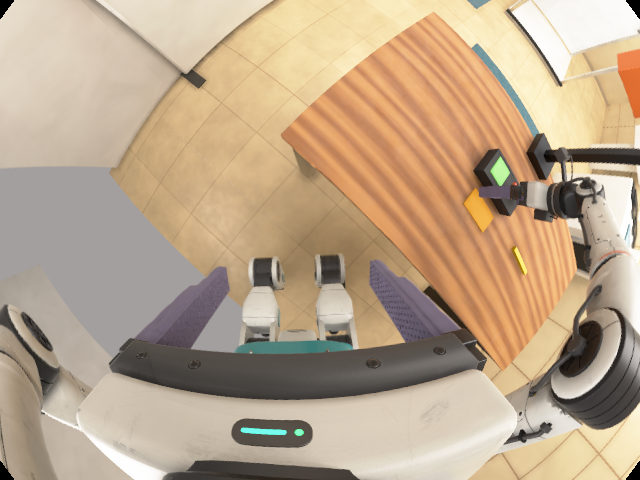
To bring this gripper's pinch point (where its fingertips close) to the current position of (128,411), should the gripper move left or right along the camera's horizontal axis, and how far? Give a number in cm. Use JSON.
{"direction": "left", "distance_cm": 3.3}

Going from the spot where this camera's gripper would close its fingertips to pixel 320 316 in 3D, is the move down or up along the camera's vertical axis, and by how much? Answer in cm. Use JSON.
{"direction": "down", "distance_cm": 21.9}

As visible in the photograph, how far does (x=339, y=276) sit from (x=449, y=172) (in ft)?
1.74

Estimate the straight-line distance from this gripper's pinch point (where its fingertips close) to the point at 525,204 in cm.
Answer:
42.7

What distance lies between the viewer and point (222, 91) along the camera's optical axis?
3.555 feet

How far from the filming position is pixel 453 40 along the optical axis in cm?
40.5

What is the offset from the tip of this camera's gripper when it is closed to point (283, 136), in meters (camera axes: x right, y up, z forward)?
(-0.057, 0.249, 0.249)

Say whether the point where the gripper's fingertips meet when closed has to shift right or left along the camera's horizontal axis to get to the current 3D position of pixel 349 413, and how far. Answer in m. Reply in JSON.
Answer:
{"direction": "right", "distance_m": 0.027}

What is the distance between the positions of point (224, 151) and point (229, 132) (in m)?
0.11

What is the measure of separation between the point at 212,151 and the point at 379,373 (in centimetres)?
137.5

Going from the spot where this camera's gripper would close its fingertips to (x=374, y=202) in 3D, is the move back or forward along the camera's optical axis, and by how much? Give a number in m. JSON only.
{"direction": "forward", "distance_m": 0.291}

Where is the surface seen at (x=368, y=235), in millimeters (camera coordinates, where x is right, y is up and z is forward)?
(277, 26, 1317)

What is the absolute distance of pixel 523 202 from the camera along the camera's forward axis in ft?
1.04

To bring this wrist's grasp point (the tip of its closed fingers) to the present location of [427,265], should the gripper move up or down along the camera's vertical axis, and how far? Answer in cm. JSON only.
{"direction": "down", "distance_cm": 3.1}

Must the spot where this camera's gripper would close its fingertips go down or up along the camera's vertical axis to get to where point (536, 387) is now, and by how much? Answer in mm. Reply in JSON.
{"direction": "down", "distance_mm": 96}

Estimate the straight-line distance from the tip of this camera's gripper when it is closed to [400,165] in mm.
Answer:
393

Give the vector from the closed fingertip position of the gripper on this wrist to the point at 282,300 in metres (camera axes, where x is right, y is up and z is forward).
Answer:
(-0.208, -0.334, 1.170)

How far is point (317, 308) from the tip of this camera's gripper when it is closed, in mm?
595

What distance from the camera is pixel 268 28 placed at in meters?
1.00

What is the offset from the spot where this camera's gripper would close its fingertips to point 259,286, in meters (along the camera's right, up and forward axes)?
(-0.201, -0.137, 0.620)
